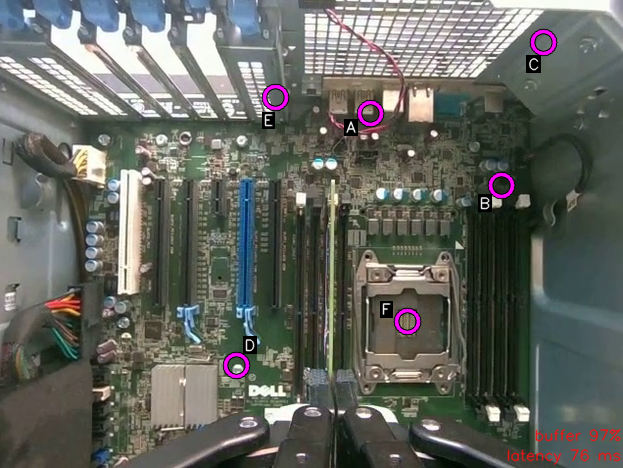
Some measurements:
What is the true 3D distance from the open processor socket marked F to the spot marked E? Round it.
approx. 18 cm
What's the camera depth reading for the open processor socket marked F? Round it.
approx. 28 cm
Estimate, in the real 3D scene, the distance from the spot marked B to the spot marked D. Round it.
approx. 23 cm
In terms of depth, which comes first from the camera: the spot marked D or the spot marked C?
the spot marked C
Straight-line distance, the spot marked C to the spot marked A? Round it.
approx. 11 cm
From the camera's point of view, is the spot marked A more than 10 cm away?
yes
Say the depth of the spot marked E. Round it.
approx. 23 cm
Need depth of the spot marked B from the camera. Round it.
approx. 28 cm
